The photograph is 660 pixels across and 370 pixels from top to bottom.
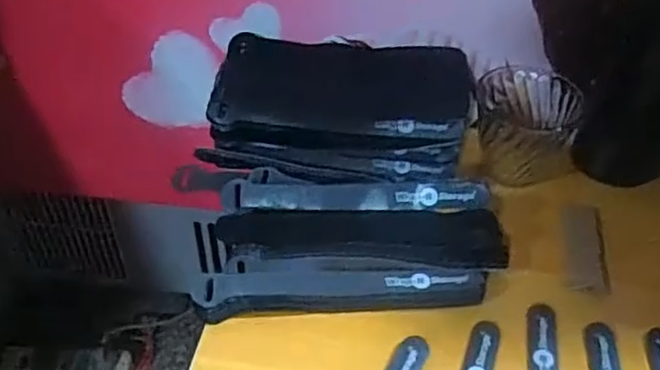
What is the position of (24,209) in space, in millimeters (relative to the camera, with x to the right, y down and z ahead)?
(-451, 36, 956)

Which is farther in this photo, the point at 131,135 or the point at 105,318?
the point at 105,318

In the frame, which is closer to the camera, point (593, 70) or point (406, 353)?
point (406, 353)

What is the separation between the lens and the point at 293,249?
0.47 m

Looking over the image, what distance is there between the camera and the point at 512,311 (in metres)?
0.46

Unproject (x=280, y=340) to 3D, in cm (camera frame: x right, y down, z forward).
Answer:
(-3.4, 10.6, 44.3)

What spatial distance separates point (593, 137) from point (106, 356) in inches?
30.08

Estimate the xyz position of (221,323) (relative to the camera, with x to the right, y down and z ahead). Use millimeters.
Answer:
(-75, 96, 450)

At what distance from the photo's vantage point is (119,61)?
74.4 cm

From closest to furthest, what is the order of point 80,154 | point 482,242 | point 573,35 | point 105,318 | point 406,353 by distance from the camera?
point 406,353
point 482,242
point 573,35
point 80,154
point 105,318

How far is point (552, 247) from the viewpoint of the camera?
512mm

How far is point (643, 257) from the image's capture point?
526mm

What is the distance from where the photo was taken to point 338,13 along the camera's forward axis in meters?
0.61

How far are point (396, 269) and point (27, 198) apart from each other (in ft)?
2.25

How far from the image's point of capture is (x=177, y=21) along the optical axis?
0.72m

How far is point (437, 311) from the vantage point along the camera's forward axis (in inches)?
18.04

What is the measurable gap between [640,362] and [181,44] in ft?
1.61

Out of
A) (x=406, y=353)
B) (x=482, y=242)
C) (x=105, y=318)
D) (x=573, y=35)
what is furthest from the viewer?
(x=105, y=318)

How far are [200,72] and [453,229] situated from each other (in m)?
0.33

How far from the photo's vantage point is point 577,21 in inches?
22.35

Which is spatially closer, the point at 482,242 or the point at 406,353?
the point at 406,353

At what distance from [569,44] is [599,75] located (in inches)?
1.52

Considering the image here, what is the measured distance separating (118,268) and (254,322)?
0.62 metres
